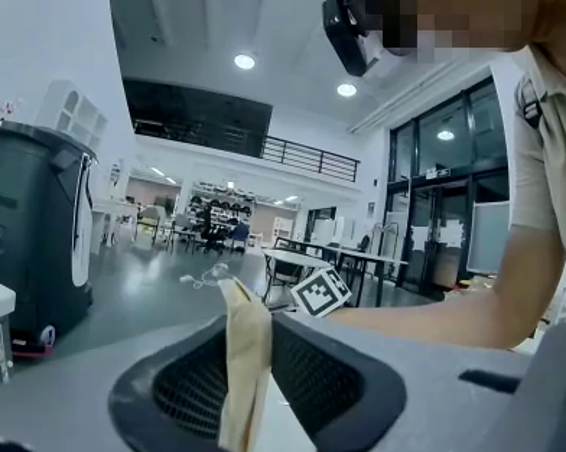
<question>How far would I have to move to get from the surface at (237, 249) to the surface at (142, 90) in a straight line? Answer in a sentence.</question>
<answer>It comes to 6.24 meters.</answer>
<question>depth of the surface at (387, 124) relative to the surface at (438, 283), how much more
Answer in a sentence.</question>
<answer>Depth difference is 1.77 meters.</answer>
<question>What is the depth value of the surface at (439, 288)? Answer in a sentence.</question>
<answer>The camera is 4.22 meters from the surface at (439, 288).</answer>
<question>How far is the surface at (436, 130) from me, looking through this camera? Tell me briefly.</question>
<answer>Depth: 4.79 meters.</answer>
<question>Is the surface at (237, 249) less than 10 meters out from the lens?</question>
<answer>yes</answer>
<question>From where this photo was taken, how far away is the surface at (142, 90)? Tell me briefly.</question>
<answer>Estimated at 5.54 meters.</answer>
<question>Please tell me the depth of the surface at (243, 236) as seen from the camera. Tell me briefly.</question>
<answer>Close to 6.25 meters.</answer>
